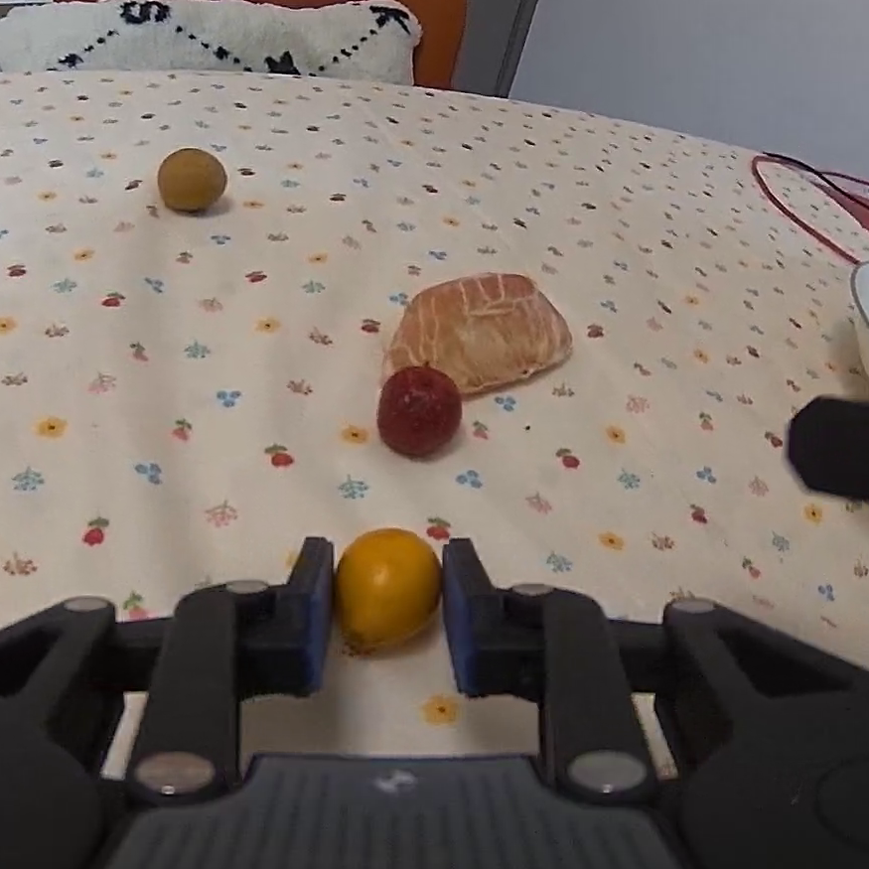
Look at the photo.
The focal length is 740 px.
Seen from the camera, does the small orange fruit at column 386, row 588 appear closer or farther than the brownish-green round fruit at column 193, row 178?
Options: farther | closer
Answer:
closer
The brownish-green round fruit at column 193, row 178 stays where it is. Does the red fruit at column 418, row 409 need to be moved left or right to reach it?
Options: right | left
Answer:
left
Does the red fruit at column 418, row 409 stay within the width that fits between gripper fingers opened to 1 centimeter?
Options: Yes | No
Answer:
No
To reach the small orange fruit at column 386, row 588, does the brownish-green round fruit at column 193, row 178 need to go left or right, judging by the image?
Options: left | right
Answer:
right
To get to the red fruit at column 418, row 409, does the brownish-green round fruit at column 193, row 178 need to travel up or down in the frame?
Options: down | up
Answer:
down
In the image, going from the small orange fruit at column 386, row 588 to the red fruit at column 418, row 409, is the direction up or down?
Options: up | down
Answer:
up
